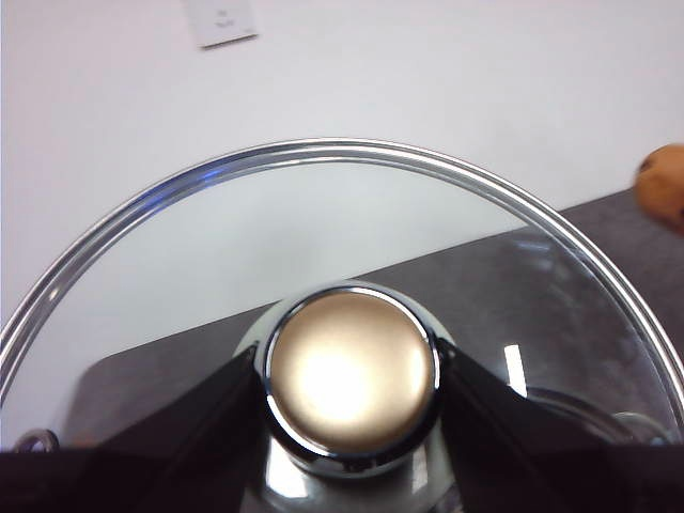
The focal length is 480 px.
> For point 569,374 and the lid at 352,213, whose distance to the camera is larger? Use a full sentence.
From the camera's viewpoint, the farther of point 569,374 and the lid at 352,213 is the lid at 352,213.
> In terms of distance to the camera, which is greater: point 578,366 or point 389,477? Use a full sentence.
Of the two, point 578,366 and point 389,477, the farther is point 578,366.
> Please identify which of point 30,41 and point 278,269 is nearest the camera. Use a full sentence.
Comparing point 30,41 with point 278,269, the nearer to the camera is point 30,41.
> What's the distance to point 422,469 from the camera position? Answer in millimeters. A rough figure will do. Use a full sentence.
Point 422,469 appears at a camera distance of 112mm.
> What's the camera depth reading for point 475,408? Answer in millimeters. A rough figure will do. Use a full sentence.
From where the picture was taken, point 475,408 is about 96mm away.
> What distance is there between the lid at 352,213 and point 278,269? Answer in millimeters. A rough figure will do. Use a full sentence.
Going straight from the lid at 352,213 to point 278,269 covers 177mm.
